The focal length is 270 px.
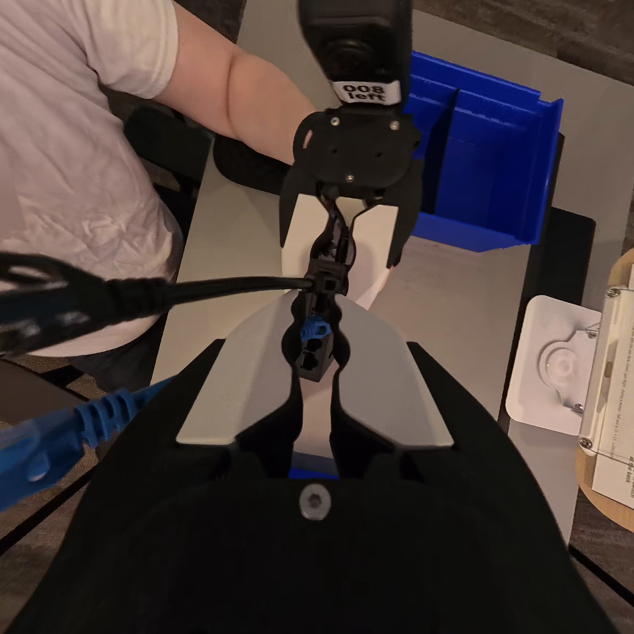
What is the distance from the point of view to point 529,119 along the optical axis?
0.406 m

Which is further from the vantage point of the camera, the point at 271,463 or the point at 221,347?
the point at 271,463

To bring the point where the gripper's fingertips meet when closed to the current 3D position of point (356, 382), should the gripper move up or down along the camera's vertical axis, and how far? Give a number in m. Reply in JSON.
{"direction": "down", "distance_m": 0.030}

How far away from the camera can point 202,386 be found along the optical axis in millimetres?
75

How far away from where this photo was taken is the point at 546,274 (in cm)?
48.0

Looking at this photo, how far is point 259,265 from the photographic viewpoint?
0.429 meters

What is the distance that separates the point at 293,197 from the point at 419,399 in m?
0.165

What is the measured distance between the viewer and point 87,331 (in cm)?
6.1

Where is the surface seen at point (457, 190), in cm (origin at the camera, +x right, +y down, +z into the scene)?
(24.4, -22.1, 46.3)

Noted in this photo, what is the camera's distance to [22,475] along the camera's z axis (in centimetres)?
6.2

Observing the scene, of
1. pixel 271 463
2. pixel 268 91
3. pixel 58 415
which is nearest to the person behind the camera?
pixel 58 415

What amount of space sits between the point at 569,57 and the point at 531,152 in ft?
5.553

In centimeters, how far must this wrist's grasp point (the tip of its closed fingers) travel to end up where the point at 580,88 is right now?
72.9

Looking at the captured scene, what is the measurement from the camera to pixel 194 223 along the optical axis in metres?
0.418

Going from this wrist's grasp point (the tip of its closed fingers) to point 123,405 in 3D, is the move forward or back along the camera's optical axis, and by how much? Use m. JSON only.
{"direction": "back", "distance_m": 0.062}

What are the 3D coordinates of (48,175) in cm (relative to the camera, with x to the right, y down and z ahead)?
(-26.6, -14.1, 26.4)

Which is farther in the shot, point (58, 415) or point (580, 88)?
point (580, 88)

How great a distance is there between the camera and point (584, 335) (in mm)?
475

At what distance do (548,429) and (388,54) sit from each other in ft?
2.010

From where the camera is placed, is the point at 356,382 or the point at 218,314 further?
the point at 218,314

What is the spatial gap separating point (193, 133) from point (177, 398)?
0.621 metres

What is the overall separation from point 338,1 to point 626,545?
2261mm

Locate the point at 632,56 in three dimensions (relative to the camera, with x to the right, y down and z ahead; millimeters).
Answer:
(1631, -1346, 1376)

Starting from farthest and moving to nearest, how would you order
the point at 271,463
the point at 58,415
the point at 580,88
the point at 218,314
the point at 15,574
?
the point at 15,574
the point at 580,88
the point at 218,314
the point at 271,463
the point at 58,415

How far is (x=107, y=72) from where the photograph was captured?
0.922ft

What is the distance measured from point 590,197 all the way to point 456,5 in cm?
150.3

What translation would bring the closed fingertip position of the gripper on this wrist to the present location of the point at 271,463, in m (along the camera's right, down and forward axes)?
(-0.062, 0.211, 0.222)
